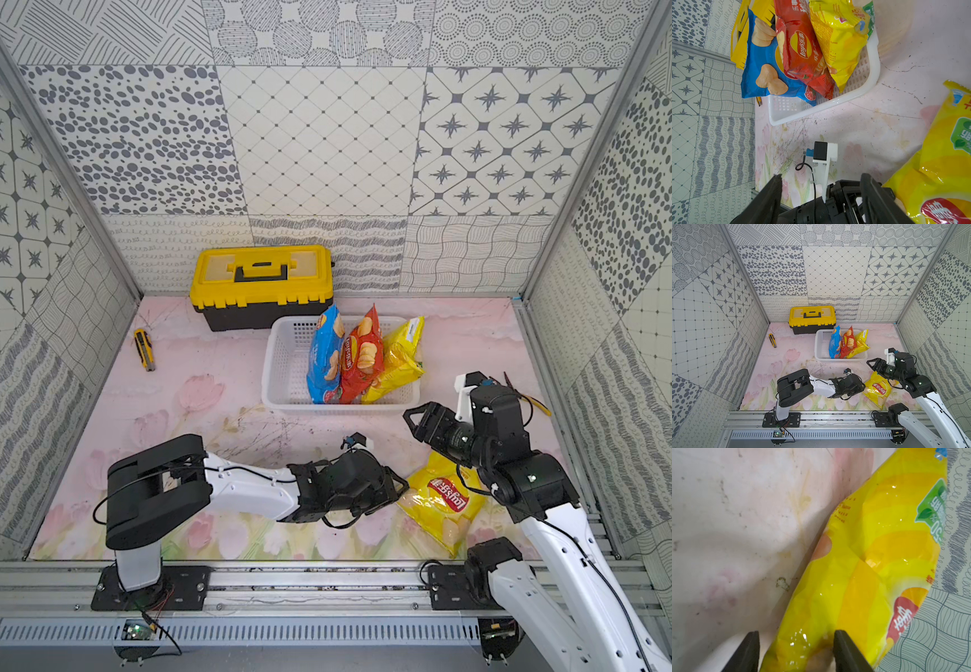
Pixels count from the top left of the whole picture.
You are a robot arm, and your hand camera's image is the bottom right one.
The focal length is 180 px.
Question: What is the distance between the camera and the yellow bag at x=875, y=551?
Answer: 12.5 cm

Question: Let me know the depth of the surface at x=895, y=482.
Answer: 13.2 cm

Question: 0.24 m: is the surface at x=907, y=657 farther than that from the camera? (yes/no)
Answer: yes

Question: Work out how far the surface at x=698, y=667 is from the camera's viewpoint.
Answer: 8.6 cm

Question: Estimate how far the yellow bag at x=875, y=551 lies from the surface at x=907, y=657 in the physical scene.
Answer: 49.6 cm

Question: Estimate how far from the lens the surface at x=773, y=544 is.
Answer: 10.8 cm

